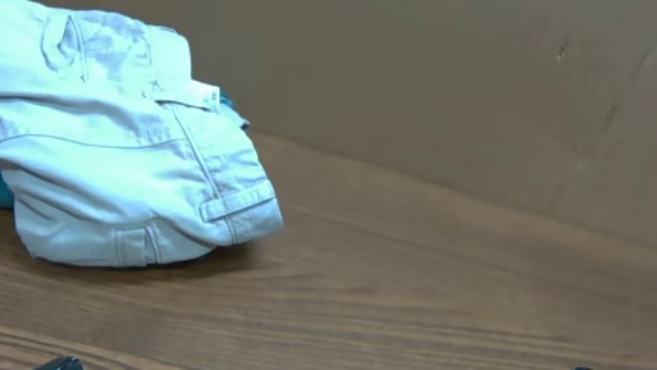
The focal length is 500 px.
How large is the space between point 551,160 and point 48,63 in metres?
0.567

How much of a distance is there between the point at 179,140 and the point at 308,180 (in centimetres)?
21.9

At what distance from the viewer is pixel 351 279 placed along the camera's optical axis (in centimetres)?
41.0

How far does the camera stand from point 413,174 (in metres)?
0.643

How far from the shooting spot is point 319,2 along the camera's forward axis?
55.1 centimetres

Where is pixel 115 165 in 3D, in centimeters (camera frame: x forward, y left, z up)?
(31.0, 13.4, 1.2)

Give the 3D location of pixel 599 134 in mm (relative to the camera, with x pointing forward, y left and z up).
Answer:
(627, -342, 63)

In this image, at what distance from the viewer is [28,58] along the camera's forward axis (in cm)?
33.9

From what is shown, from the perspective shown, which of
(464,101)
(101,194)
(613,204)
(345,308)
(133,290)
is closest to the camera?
(101,194)

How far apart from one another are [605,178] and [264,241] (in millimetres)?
484

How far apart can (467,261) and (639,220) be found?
346 millimetres

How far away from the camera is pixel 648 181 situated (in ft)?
2.154

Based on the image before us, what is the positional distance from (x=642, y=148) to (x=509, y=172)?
0.558 feet

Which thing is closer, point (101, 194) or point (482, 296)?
point (101, 194)

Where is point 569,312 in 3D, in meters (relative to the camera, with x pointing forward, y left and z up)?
(0.473, -0.234, -0.124)

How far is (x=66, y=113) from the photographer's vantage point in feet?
1.036

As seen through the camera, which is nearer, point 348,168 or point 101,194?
point 101,194

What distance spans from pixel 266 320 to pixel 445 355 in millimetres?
138

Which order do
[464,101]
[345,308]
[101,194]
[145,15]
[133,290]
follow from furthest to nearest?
1. [464,101]
2. [145,15]
3. [345,308]
4. [133,290]
5. [101,194]

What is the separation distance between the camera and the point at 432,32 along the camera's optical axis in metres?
0.568

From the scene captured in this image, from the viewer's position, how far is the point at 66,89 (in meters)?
0.324

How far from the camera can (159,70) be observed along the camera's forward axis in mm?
401

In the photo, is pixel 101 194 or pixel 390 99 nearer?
pixel 101 194
